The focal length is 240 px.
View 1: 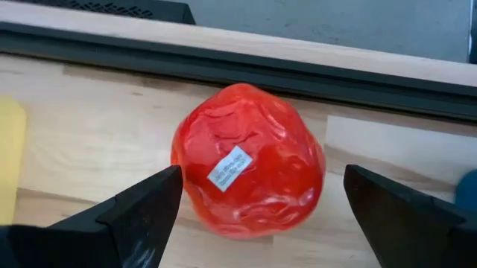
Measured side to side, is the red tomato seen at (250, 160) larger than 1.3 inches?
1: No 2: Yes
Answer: 2
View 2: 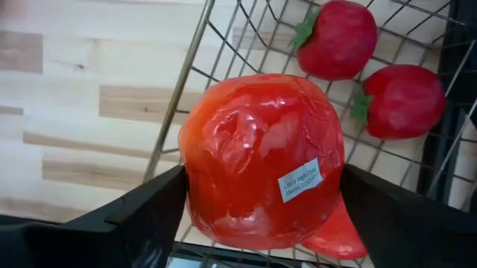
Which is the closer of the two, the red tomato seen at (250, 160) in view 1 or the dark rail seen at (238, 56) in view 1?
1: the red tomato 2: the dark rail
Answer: 1
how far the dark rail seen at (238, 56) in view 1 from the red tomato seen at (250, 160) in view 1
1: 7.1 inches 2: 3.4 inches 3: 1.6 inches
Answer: 2
